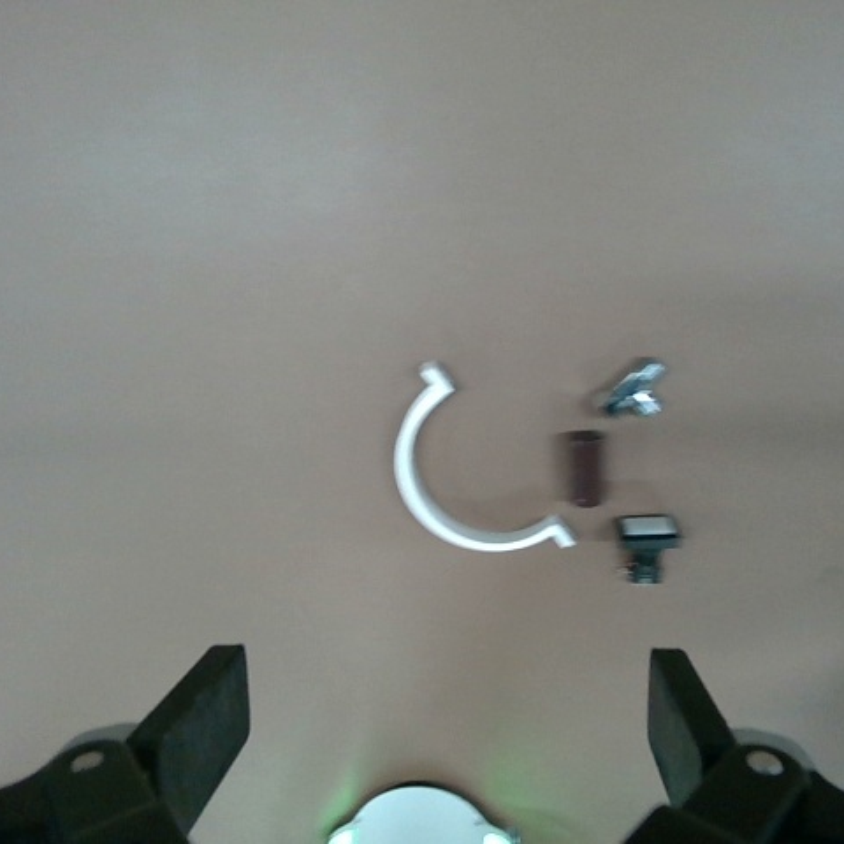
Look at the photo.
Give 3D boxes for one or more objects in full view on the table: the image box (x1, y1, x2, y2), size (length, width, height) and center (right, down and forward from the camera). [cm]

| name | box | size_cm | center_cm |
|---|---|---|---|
| dark brown cylinder | [566, 431, 605, 508] | [6.3, 3.0, 2.5] | [13.8, 3.9, 57.5] |

